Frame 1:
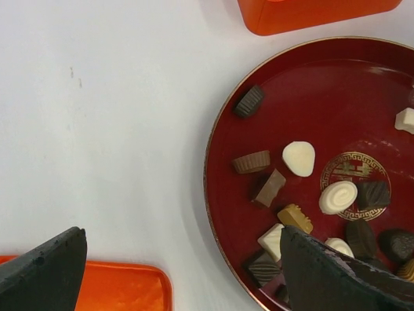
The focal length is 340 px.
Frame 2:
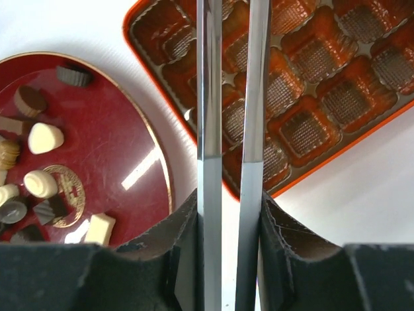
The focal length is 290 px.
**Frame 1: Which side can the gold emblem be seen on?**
Right.

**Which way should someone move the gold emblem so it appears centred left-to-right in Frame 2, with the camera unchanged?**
Right.

